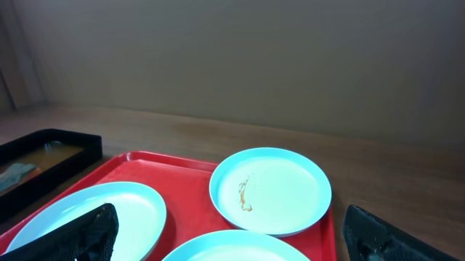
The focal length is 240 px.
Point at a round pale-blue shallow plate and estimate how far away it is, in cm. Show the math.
Pixel: (270, 187)
Endpoints: (211, 177), (330, 204)
Size in the image = sqrt((330 - 211)^2 + (204 - 177)^2) = 122 px
True size ≈ 18.5 cm
Distance = focal length * true size / size in the image = 240 * 18.5 / 122 = 36.4 cm
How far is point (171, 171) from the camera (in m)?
0.451
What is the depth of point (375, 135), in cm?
56.9
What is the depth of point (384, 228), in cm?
7.2
